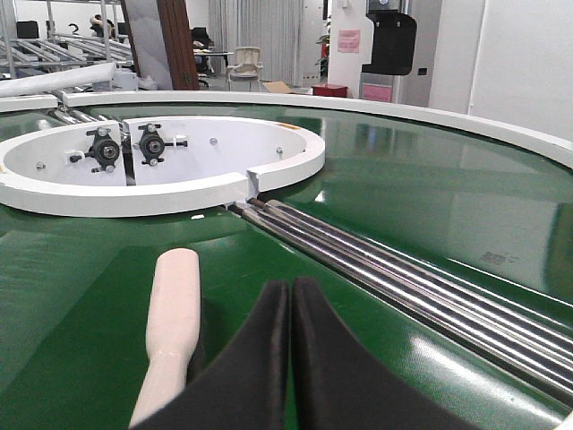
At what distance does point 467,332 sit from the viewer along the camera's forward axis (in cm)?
40.2

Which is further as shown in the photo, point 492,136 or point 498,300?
point 492,136

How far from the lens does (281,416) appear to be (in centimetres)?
7.1

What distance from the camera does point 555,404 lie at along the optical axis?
1.064ft

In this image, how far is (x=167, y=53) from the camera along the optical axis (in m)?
2.000

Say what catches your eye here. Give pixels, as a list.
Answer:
- pink sign (349, 40)
- pale chair (243, 67)

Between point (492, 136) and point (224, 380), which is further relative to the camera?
point (492, 136)

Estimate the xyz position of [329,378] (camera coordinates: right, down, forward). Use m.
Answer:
(0.007, 0.029, 0.072)

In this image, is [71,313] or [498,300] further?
[498,300]

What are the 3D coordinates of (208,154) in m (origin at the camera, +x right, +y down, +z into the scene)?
(-0.212, -0.117, 1.160)

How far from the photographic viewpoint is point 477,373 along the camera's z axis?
1.157ft

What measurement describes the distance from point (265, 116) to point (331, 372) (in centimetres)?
141.1

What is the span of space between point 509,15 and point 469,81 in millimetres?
515

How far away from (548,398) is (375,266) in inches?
8.48

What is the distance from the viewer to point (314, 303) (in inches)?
4.04

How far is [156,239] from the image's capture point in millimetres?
562

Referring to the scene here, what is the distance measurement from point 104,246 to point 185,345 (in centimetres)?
30.2

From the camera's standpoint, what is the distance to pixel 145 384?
0.245m
